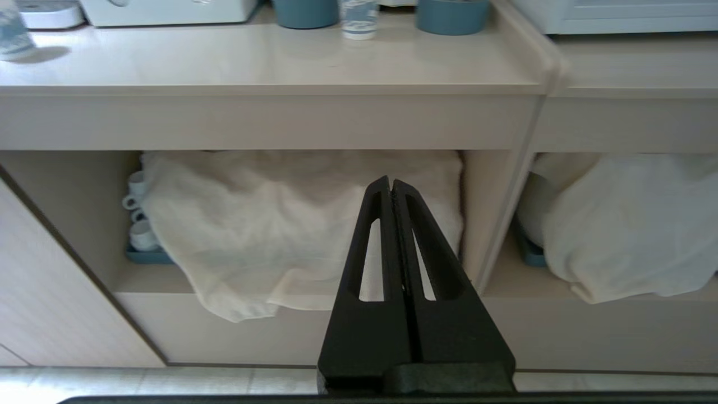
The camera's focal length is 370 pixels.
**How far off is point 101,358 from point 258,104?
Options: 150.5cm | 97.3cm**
97.3cm

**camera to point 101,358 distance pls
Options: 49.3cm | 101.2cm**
101.2cm

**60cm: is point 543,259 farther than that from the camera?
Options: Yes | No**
Yes

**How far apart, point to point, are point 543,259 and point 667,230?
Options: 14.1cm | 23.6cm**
23.6cm

